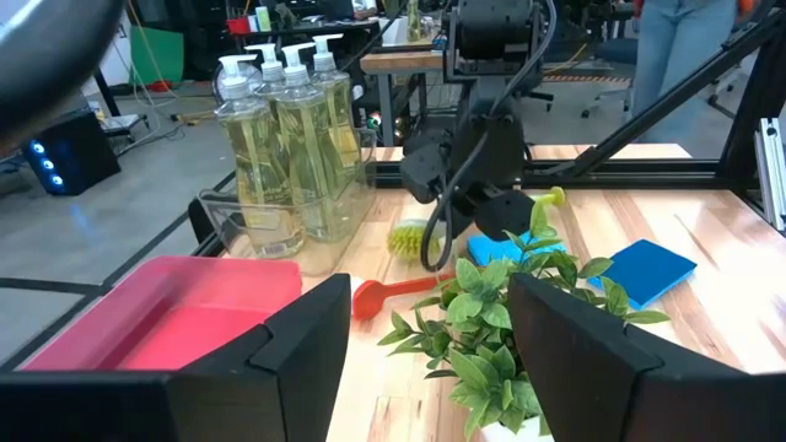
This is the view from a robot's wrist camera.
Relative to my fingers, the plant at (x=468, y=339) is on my right.
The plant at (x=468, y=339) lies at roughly 22.6 cm from the camera.
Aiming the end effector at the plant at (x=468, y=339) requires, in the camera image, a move down.
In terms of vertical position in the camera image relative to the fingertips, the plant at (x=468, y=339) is further down.
